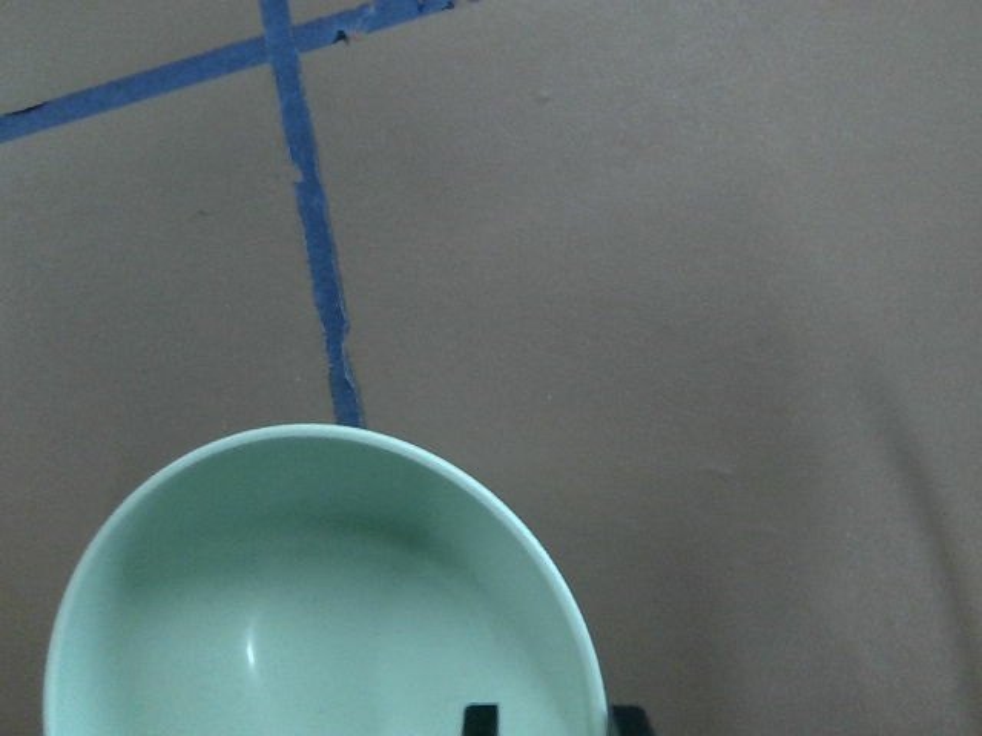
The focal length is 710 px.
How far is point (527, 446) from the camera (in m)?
0.216
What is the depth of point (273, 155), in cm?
23.4
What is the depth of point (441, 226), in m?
0.224
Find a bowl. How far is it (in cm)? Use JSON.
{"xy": [304, 578], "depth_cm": 20.7}
